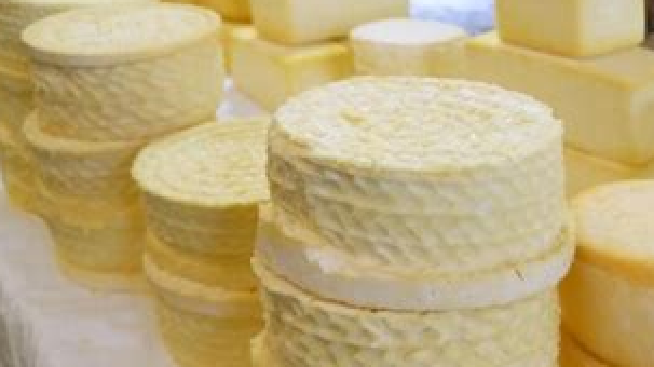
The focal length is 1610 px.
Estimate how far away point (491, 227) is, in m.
1.105
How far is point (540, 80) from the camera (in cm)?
159.5
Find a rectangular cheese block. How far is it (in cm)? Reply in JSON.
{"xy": [594, 96], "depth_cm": 154.4}
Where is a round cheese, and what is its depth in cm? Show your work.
Position in the image: (417, 180)
Endpoints: (268, 171), (562, 188)
Span in pixels = √((562 − 268)² + (188 − 171)²) = 294 px
True span ≈ 20.3 cm
Depth = focal length × true span ÷ span in pixels = 1610 × 20.3 ÷ 294 = 111.2 cm
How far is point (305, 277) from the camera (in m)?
1.131
